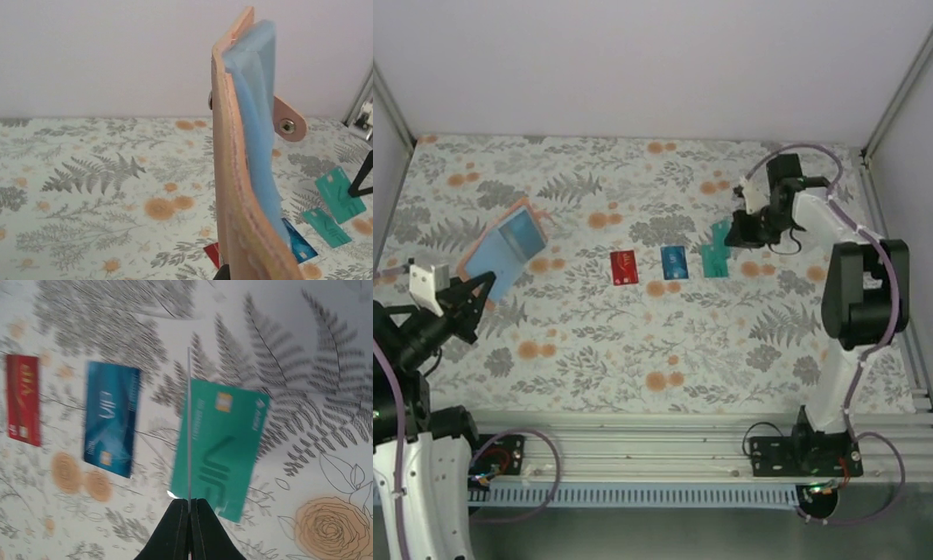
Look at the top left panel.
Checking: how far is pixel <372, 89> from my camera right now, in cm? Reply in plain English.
Pixel <372, 89> appears at a camera distance of 92.9 cm.
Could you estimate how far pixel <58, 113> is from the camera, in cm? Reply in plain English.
Seen from the camera, pixel <58, 113> lies at a depth of 67.6 cm.
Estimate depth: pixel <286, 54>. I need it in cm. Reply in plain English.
The estimated depth of pixel <286, 54> from the camera is 78.6 cm.
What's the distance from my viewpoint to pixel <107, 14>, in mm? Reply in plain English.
The range from the camera to pixel <107, 14> is 608 mm.
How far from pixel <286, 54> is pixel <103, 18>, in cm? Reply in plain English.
The distance from pixel <103, 18> to pixel <286, 54> is 40.6 cm.
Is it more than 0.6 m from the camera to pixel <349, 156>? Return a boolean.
True
